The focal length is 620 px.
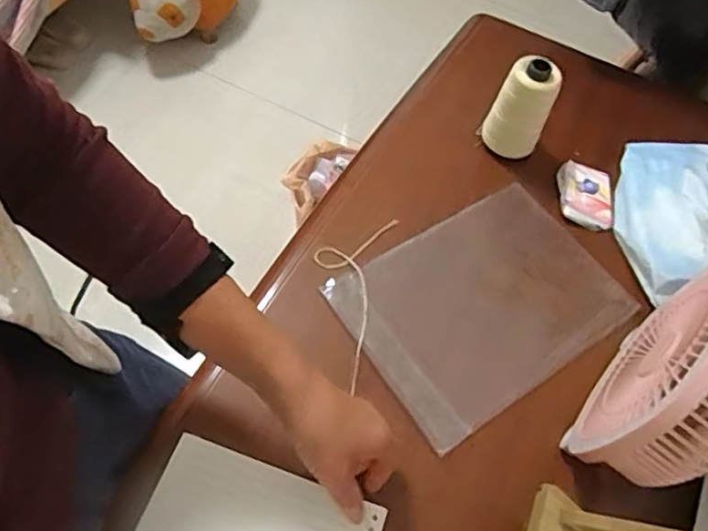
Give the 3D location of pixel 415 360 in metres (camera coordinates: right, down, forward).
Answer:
(0.056, 0.086, 0.569)

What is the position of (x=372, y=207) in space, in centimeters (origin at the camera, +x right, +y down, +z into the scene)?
(2.0, -6.4, 67.3)

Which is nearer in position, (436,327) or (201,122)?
(436,327)

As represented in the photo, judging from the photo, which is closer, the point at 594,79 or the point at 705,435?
the point at 705,435

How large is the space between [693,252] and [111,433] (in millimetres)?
553

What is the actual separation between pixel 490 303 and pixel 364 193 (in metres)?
0.183

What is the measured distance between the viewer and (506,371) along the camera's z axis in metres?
0.574

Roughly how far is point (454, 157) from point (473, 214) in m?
0.089

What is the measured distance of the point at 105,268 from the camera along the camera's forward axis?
39.8 centimetres

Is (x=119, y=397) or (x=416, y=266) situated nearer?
(x=119, y=397)

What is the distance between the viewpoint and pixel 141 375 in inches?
22.80

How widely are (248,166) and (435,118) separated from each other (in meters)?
1.247

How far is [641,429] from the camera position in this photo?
0.421 meters

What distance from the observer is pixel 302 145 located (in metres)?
1.881

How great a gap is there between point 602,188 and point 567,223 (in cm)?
6.6

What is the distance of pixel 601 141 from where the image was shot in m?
0.800

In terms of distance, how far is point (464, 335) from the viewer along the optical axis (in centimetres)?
59.4

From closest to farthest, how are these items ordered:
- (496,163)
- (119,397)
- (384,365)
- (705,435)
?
(705,435)
(119,397)
(384,365)
(496,163)

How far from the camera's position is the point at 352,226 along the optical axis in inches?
25.74

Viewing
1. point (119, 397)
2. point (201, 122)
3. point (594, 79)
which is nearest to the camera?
point (119, 397)

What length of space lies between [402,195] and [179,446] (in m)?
0.349

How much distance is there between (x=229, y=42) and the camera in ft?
6.783

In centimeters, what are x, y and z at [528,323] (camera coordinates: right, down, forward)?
(16.6, 5.5, 59.8)
